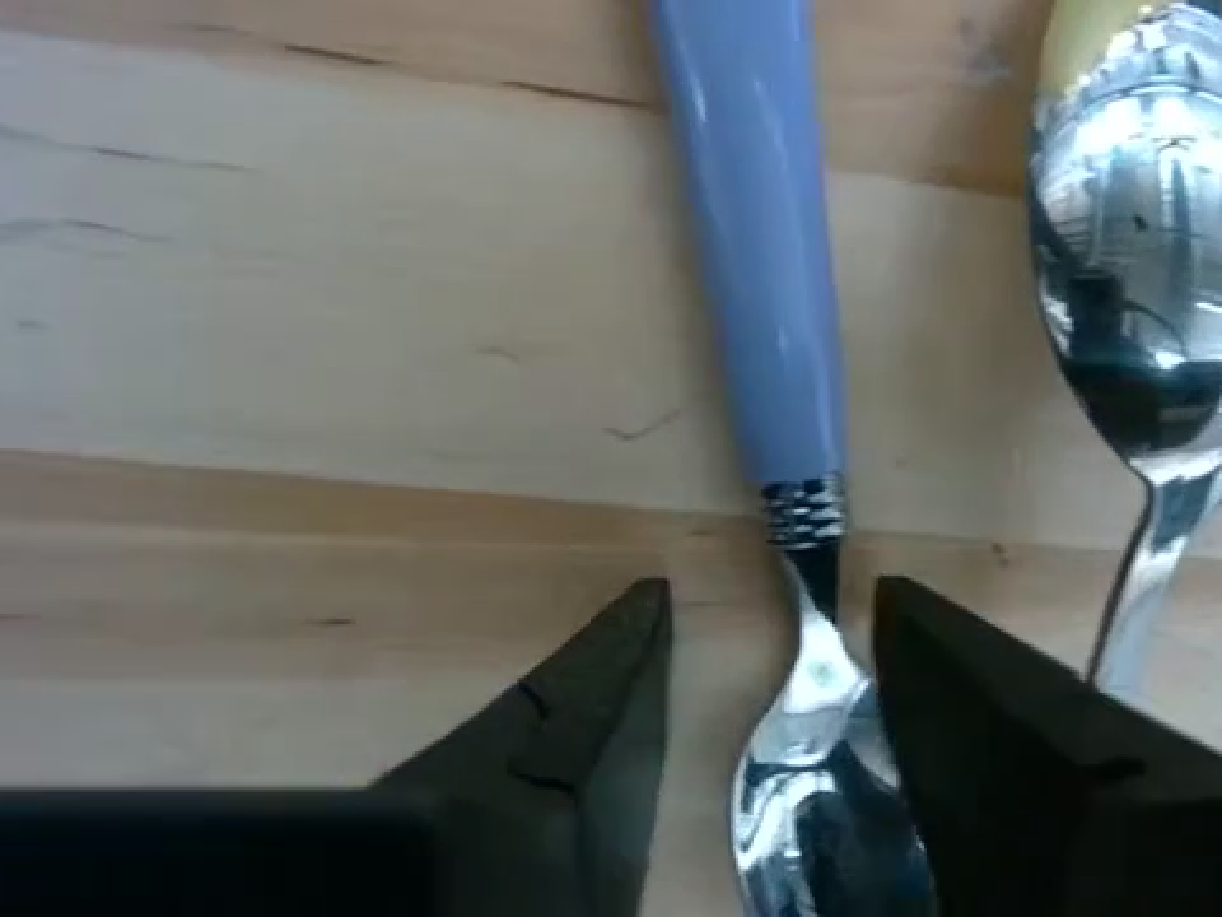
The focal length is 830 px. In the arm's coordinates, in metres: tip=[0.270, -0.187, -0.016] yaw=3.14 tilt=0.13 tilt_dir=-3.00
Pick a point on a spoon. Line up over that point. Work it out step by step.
Spoon: pixel (1192, 177)
Spot straight below the gripper: (775, 611)
Offset right in the picture ~ 0.039 m
Offset up in the picture ~ 0.054 m
Picture right, in the arm's axes = (cos(yaw), sin(yaw)) = (cos(3.14), sin(3.14)) = (-1.000, 0.002)
Picture up, in the arm's axes = (-sin(yaw), cos(yaw)) = (-0.002, -1.000)
Move = offset right * picture right + offset up * picture up = 0.039 * (-1.000, 0.002) + 0.054 * (-0.002, -1.000) = (-0.039, -0.054) m
Target = tip + move = (0.270, -0.187) + (-0.039, -0.054) = (0.231, -0.241) m
Length of the move = sqrt((-0.039)**2 + (-0.054)**2) = 0.067 m
Lined up to begin with (within 0.02 m)? 0.067 >= 0.02, so no
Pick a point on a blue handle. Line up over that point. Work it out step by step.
Blue handle: pixel (734, 42)
Spot straight below the gripper: (775, 611)
Offset right in the picture ~ -0.008 m
Offset up in the picture ~ 0.067 m
Picture right, in the arm's axes = (cos(yaw), sin(yaw)) = (cos(3.14), sin(3.14)) = (-1.000, 0.002)
Picture up, in the arm's axes = (-sin(yaw), cos(yaw)) = (-0.002, -1.000)
Move = offset right * picture right + offset up * picture up = -0.008 * (-1.000, 0.002) + 0.067 * (-0.002, -1.000) = (0.008, -0.067) m
Target = tip + move = (0.270, -0.187) + (0.008, -0.067) = (0.278, -0.254) m
Length of the move = sqrt(0.008**2 + (-0.067)**2) = 0.067 m
Lined up to begin with (within 0.02 m)? 0.067 >= 0.02, so no
